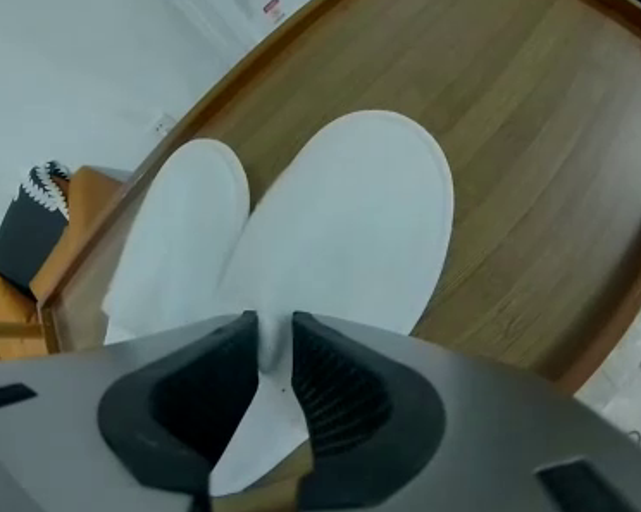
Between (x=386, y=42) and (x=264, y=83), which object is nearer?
(x=386, y=42)

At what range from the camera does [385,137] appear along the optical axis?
0.135m

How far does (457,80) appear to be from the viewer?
13.5 centimetres

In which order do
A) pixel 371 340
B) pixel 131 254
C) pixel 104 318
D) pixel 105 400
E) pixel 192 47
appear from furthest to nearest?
pixel 192 47 > pixel 104 318 > pixel 131 254 > pixel 371 340 > pixel 105 400

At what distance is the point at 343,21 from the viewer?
158 mm

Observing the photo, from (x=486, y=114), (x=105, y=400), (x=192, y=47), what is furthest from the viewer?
(x=192, y=47)

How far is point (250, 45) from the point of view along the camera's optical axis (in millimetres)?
336

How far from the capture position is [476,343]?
0.129m

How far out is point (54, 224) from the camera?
528mm

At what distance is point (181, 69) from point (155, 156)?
55.9 centimetres

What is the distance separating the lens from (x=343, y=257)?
142 mm

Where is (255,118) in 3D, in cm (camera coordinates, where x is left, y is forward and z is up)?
(4.8, 17.4, 10.3)

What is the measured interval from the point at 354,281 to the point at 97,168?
858mm

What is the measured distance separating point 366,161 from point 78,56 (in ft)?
2.313

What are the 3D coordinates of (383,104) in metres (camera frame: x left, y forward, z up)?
(-0.044, 0.148, 0.095)

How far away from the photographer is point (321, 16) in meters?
0.162

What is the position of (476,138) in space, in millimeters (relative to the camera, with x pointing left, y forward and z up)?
(-93, 132, 62)

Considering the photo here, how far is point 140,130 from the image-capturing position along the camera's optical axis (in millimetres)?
579

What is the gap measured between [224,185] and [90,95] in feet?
2.140

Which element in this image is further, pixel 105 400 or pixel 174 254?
pixel 174 254

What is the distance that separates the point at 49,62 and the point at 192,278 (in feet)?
2.224

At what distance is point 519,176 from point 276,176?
146 mm
